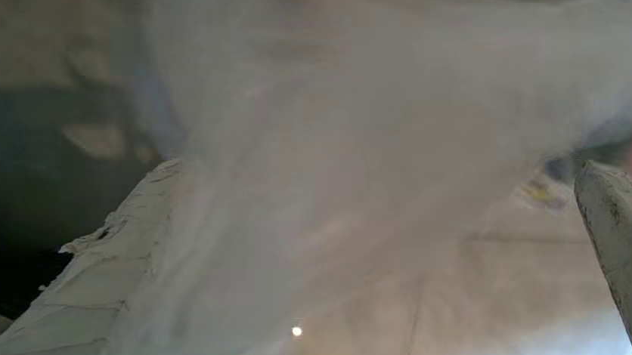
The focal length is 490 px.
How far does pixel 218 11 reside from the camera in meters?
0.588

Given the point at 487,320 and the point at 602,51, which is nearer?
the point at 602,51

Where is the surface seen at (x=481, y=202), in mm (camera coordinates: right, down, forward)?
(240, 37, 695)

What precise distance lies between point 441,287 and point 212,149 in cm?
39.4

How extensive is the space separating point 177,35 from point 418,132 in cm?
32.1

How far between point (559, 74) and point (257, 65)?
0.393 meters

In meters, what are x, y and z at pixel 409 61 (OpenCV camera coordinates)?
(0.119, -0.147, 0.623)

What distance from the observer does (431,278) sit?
72.6cm

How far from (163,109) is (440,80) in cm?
34.9

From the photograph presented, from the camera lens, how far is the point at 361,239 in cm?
69.5

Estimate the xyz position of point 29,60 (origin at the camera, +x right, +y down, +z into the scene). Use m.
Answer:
(-0.325, -0.133, 0.588)

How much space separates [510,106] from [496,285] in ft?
0.935

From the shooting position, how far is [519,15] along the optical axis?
0.617m

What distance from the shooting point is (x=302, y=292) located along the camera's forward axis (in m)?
0.713

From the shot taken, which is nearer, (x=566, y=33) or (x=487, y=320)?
(x=566, y=33)

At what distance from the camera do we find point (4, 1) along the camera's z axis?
56.8 centimetres

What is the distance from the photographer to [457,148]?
2.158 ft

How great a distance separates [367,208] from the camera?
68.1 centimetres

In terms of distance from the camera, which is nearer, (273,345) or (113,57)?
(113,57)

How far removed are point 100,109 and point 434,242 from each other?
1.564 feet

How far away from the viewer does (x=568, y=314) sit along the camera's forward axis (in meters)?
0.774
